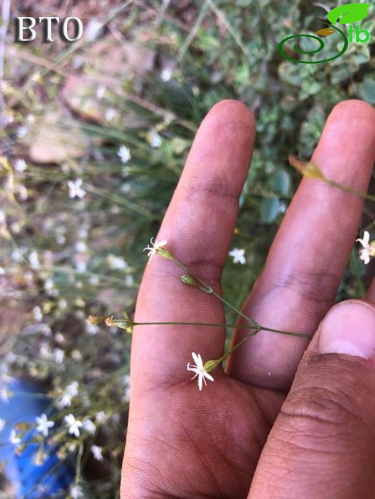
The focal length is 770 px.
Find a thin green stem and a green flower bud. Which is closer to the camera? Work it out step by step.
Thin green stem: at (210, 324), depth ≈ 18.9 cm
Green flower bud: at (307, 168), depth ≈ 16.4 cm
Comparison: 16.4 < 18.9
Answer: green flower bud
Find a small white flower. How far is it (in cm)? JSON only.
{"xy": [199, 370], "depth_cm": 20.0}
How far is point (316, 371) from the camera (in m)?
0.186
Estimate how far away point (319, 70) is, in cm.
24.2
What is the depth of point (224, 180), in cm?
22.3
